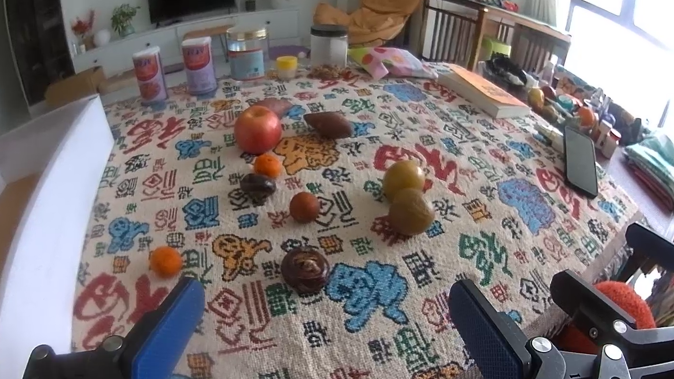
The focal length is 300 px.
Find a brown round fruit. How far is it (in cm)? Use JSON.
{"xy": [305, 206], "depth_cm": 29.5}
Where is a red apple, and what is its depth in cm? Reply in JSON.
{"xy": [257, 125], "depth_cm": 37.1}
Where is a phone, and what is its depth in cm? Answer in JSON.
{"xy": [578, 145], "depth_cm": 40.6}
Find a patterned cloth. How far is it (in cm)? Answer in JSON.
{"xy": [340, 366], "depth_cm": 19.9}
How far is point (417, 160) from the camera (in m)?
0.401
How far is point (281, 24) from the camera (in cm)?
251.1
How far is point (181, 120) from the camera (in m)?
0.482
